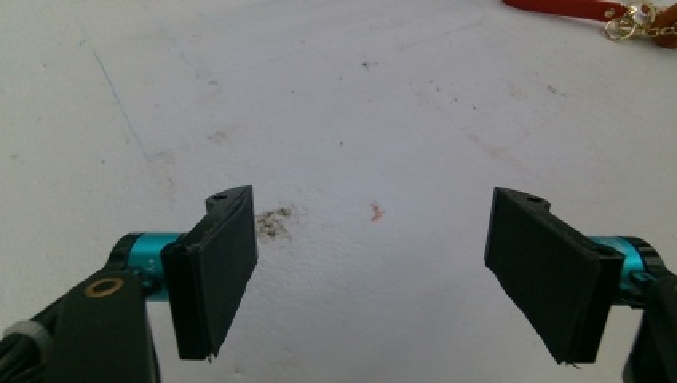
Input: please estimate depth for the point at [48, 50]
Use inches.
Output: 10.3 in
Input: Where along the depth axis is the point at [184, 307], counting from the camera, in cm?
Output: 6.9 cm
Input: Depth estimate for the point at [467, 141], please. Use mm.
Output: 234 mm
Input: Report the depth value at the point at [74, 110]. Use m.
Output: 0.223 m
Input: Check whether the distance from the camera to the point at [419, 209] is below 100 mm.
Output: No
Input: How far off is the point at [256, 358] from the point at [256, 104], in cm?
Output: 16.5 cm
